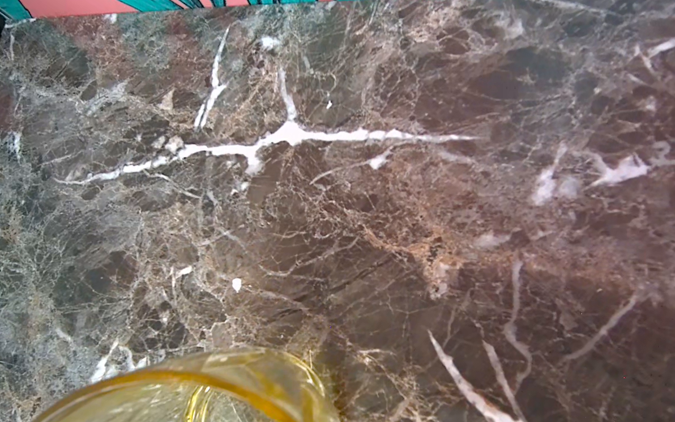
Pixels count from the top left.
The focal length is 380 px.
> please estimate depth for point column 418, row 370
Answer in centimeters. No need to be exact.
Approx. 15 centimeters.
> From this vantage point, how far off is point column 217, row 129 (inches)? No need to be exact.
Approx. 10 inches.
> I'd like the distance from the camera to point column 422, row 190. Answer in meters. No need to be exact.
Approx. 0.18 meters.
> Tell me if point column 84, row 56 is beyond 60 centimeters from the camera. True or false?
False.
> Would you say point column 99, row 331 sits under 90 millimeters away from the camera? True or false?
False.
